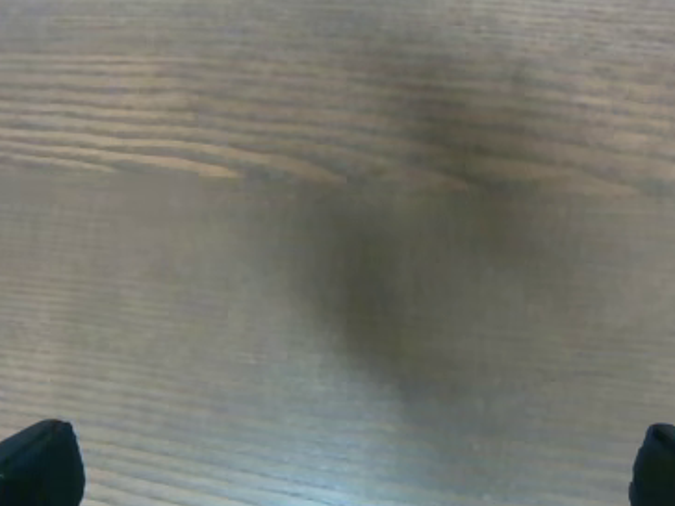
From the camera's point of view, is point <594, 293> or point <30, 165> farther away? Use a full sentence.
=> Comparing how far point <30, 165> and point <594, 293> are from the camera, the farther is point <30, 165>.
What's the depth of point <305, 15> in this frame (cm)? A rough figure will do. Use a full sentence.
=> Looking through the camera, point <305, 15> is about 38 cm away.
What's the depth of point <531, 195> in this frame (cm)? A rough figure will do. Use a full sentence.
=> The photo places point <531, 195> at a depth of 33 cm.
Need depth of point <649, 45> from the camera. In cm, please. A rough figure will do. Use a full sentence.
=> Point <649, 45> sits 35 cm from the camera.
